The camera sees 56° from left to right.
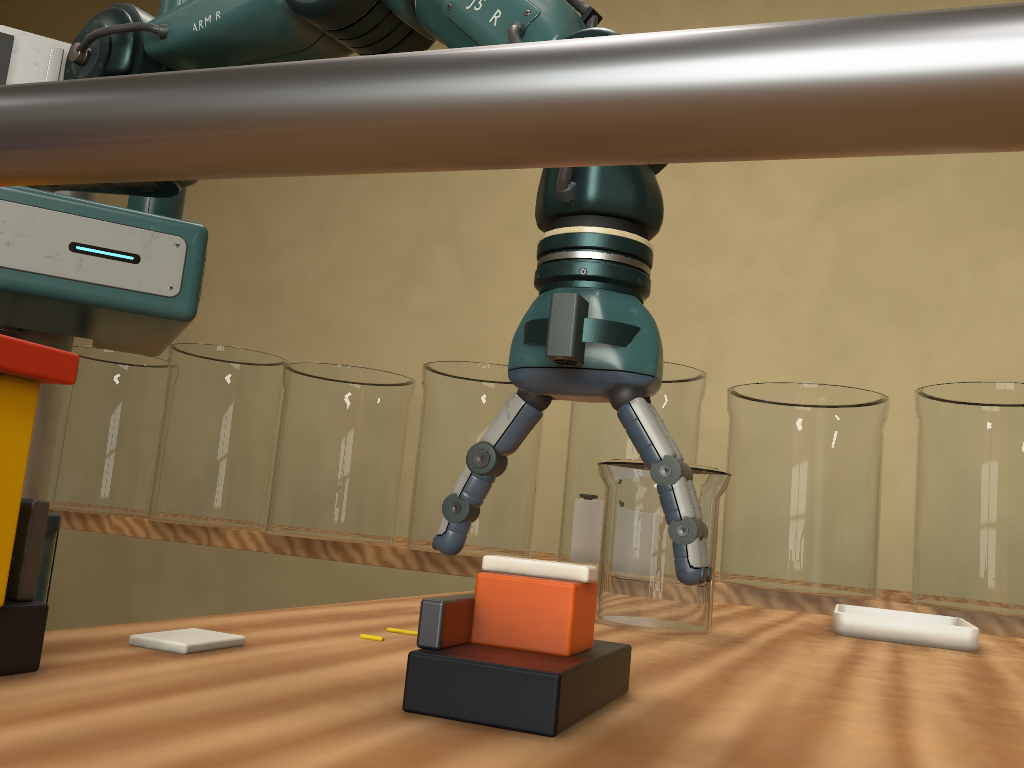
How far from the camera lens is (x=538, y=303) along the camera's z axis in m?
0.486

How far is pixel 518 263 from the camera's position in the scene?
415.0 cm

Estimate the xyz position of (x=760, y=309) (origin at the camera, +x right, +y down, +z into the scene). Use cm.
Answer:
(97.3, -29.2, 377.7)

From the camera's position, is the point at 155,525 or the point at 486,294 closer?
the point at 155,525

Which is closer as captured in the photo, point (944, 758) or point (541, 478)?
point (944, 758)

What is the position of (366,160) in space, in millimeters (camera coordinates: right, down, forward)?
(-27, -42, 180)

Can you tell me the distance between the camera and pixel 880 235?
144.65 inches

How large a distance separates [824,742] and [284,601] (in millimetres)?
4058

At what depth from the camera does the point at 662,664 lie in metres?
0.654

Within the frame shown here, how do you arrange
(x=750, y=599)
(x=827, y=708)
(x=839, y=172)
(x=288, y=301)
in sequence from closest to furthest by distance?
(x=827, y=708) → (x=750, y=599) → (x=839, y=172) → (x=288, y=301)

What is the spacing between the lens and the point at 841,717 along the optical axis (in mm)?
512

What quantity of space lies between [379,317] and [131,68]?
3.633m

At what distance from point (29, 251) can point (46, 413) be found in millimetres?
238

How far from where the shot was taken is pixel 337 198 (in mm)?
4509

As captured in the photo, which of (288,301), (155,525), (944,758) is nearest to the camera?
(944,758)

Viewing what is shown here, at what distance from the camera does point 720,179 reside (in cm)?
391.7

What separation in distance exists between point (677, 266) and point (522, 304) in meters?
0.672

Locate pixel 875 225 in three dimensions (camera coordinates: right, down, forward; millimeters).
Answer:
(1389, -606, 3686)

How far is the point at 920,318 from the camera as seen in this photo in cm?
357.8

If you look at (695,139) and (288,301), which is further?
(288,301)

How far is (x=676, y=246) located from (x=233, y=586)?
2461 mm

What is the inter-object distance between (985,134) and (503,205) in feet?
13.596

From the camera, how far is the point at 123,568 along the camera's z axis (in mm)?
4561
